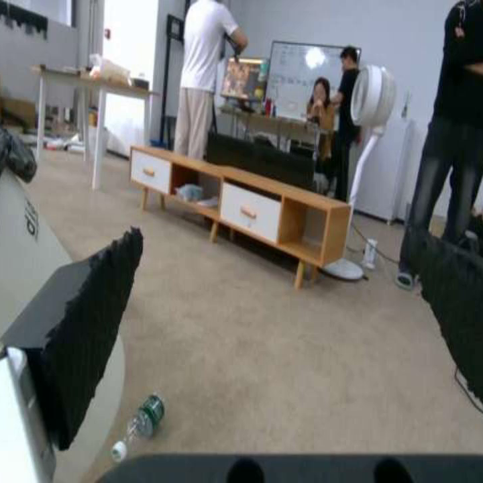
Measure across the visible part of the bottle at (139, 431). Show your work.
Actual span ≈ 6.1 cm
Opposite edges: (128, 422), (148, 438)
Apparent span = √((148 − 128)² + (438 − 422)²) = 26 px
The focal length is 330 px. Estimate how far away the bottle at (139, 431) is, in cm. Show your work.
Distance = focal length × actual span / apparent span = 330 × 6.1 / 26 = 77.4 cm
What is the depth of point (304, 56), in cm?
488.1
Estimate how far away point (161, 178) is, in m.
2.46
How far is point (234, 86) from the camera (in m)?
3.66
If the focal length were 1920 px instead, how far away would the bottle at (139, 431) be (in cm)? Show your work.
Distance = focal length × actual span / apparent span = 1920 × 6.1 / 26 = 450.5 cm
